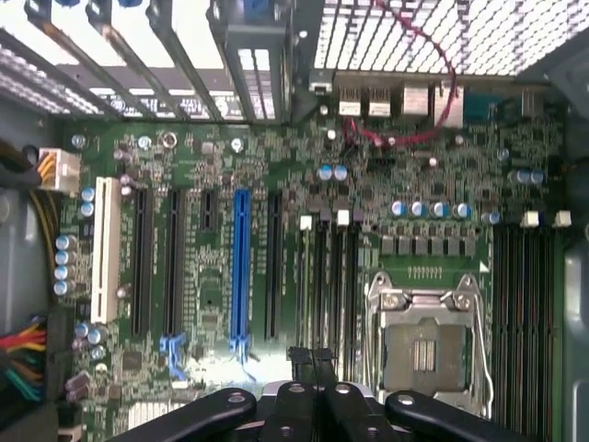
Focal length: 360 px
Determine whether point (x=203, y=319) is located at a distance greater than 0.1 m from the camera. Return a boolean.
true
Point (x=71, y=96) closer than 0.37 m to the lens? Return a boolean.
true
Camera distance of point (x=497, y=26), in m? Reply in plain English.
The distance between the lens and point (x=497, y=26) is 0.151 m.
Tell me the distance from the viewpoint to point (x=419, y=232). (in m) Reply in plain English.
The distance between the lens and point (x=419, y=232) is 0.229 m.
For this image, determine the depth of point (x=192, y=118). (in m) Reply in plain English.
Point (x=192, y=118) lies at roughly 0.223 m from the camera.
